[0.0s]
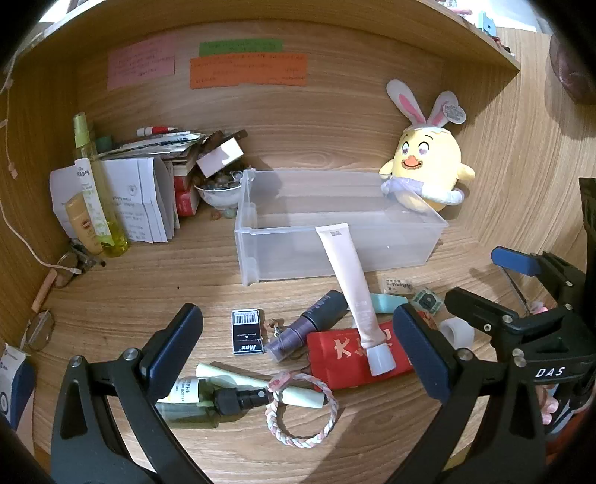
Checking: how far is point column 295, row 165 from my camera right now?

17.5 inches

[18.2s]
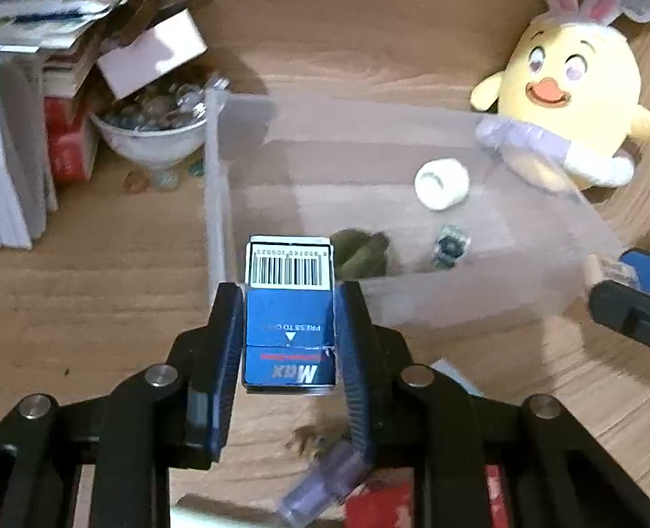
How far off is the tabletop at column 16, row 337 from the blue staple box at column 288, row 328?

7.1 inches

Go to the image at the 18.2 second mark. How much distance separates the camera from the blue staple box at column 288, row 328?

5.0 inches

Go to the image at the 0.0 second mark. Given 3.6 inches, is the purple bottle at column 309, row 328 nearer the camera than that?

no

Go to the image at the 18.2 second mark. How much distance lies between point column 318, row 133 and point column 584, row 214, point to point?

8.1 inches

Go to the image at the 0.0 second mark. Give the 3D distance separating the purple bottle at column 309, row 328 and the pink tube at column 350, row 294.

1.9 inches

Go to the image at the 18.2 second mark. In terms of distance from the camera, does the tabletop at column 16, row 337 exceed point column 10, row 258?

no

